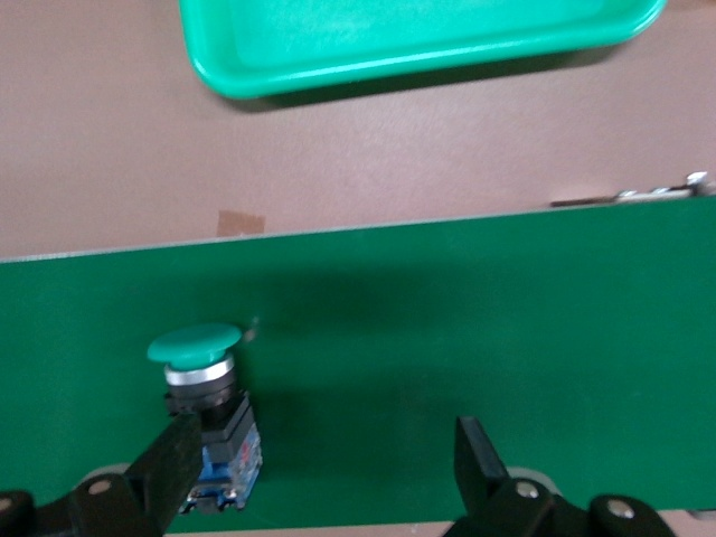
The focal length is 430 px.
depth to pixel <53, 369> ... 21.1 centimetres
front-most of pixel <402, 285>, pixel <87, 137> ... pixel <402, 285>
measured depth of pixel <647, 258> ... 19.0 centimetres
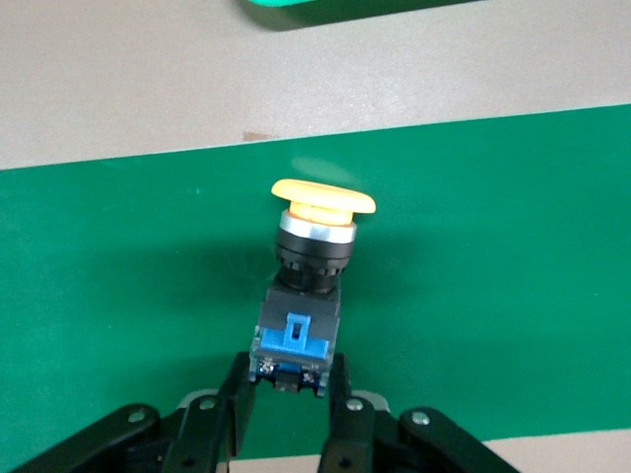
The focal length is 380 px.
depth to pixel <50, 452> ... 9.6 centimetres
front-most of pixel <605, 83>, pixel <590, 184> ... pixel <590, 184>
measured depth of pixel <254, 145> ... 16.4 centimetres
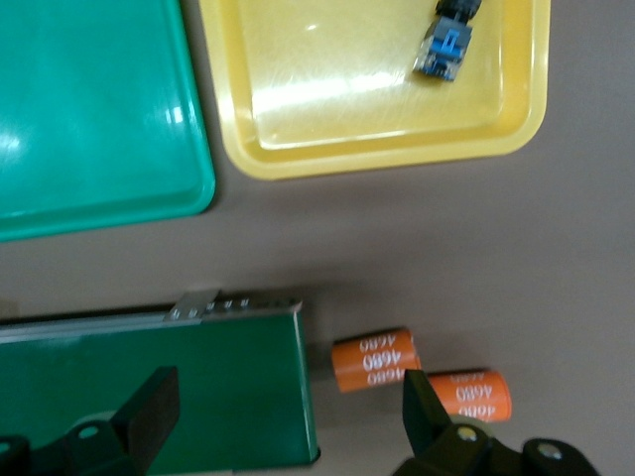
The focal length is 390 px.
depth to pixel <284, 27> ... 31.9 centimetres
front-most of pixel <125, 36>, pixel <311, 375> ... pixel <125, 36>
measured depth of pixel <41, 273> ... 37.5 centimetres
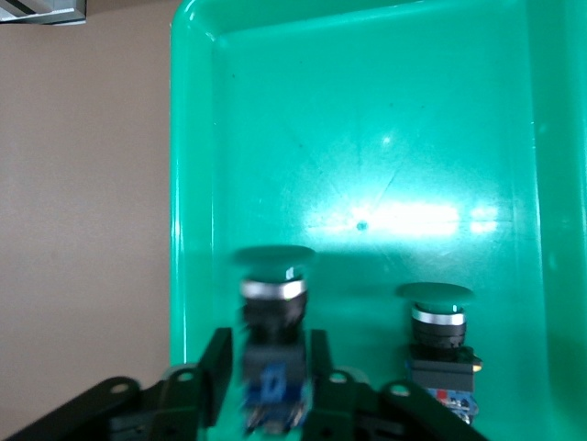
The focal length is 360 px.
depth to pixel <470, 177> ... 21.8 centimetres
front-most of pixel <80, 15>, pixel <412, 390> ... pixel <412, 390>
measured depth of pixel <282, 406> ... 13.2 centimetres
